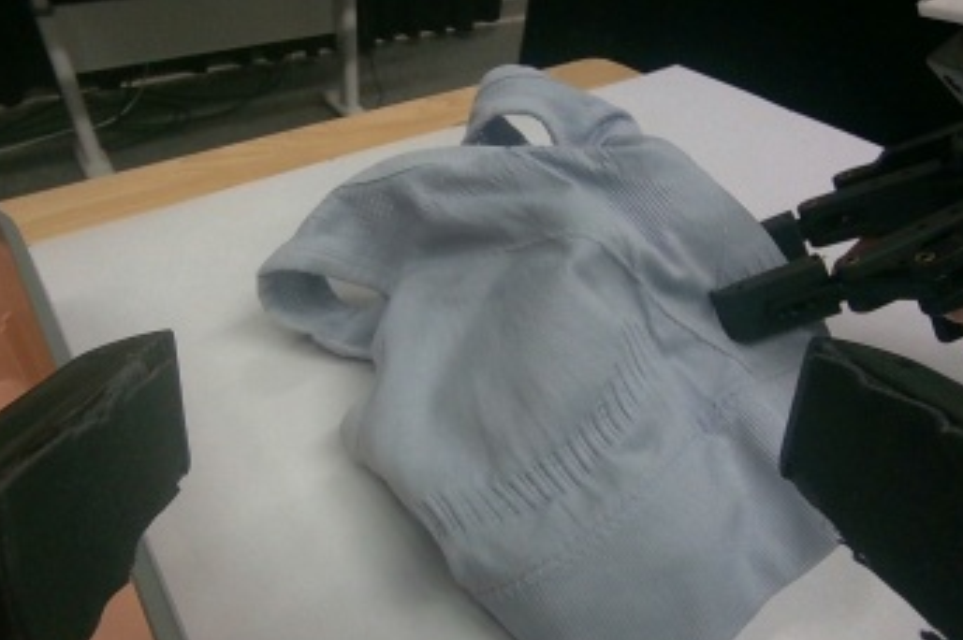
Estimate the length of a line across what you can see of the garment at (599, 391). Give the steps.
Real span ~ 21.4 cm
Opposite edges: (404, 154), (768, 596)
Apparent span = sqrt((768 - 404)**2 + (596 - 154)**2) = 573 px
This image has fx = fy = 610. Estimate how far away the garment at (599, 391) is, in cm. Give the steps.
Distance from the camera = focal length * real span / apparent span = 610 * 21.4 / 573 = 22.8 cm
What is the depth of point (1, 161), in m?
1.615
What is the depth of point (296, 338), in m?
0.306
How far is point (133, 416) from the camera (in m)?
0.073
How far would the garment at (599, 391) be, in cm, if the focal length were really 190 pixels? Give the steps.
Distance from the camera = focal length * real span / apparent span = 190 * 21.4 / 573 = 7.1 cm
